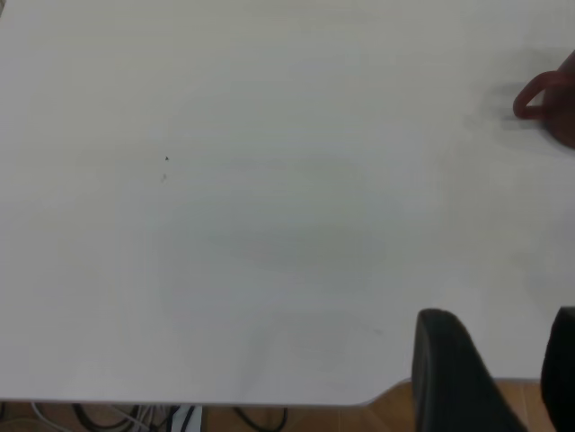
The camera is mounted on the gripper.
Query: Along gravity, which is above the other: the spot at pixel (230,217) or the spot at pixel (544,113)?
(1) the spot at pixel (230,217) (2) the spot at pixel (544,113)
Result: 2
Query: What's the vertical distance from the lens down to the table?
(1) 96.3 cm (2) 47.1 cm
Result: 2
